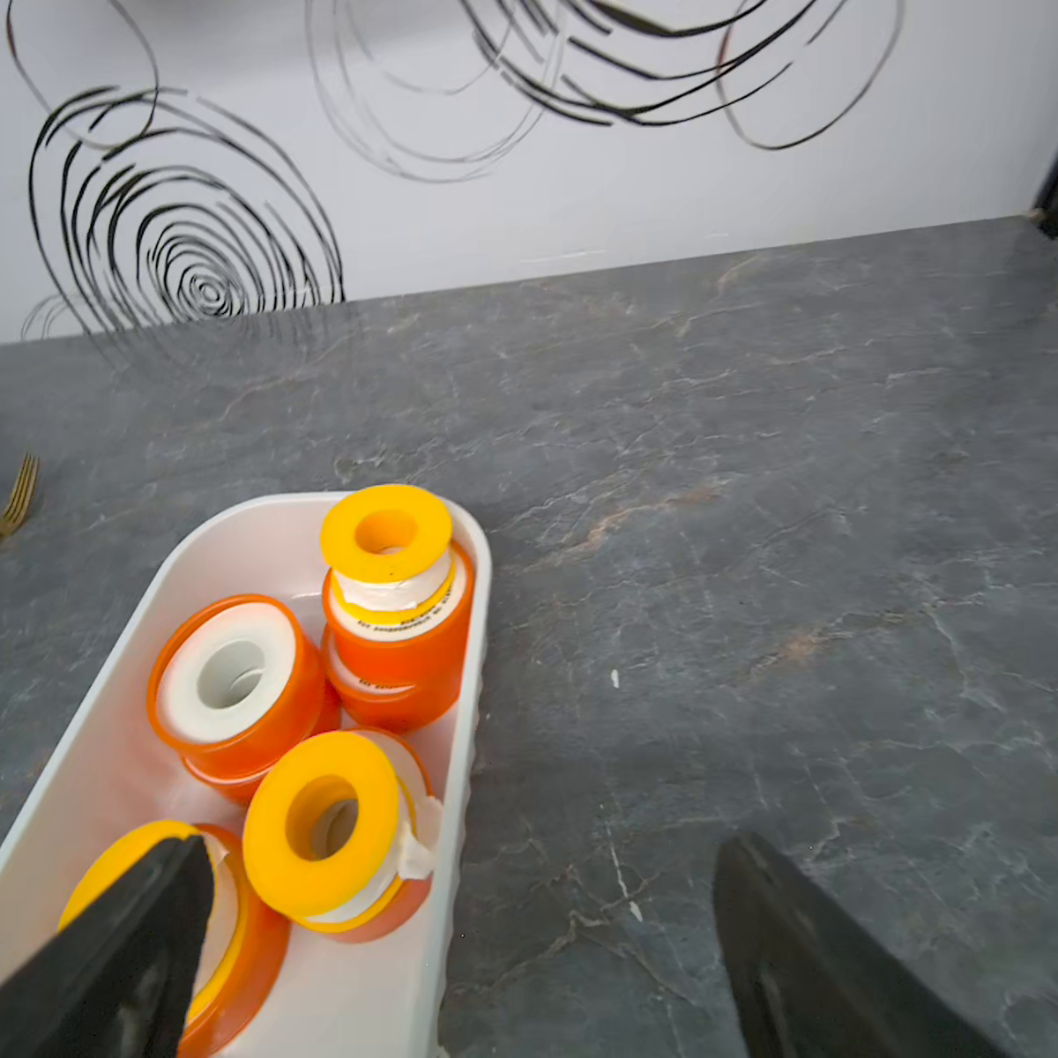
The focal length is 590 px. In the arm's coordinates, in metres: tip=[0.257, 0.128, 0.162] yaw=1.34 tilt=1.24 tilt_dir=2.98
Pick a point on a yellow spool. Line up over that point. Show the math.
Yellow spool: pixel (386, 531)
Spot straight below the gripper: (558, 1015)
Error right in the image ≈ -0.054 m
Error up in the image ≈ 0.158 m
Image right, in the arm's axes = (cos(yaw), sin(yaw)) = (cos(1.34), sin(1.34)) = (0.229, 0.973)
Image up, in the arm's axes = (-sin(yaw), cos(yaw)) = (-0.973, 0.229)
Move = error right · image right + error up · image up = -0.054 · (0.229, 0.973) + 0.158 · (-0.973, 0.229) = (-0.166, -0.016) m
Goal = tip + move = (0.257, 0.128) + (-0.166, -0.016) = (0.091, 0.112) m
Distance to move = √((-0.166)² + (-0.016)²) = 0.167 m
Lined up before moving (within 0.02 m)? 0.167 ≥ 0.02, so no
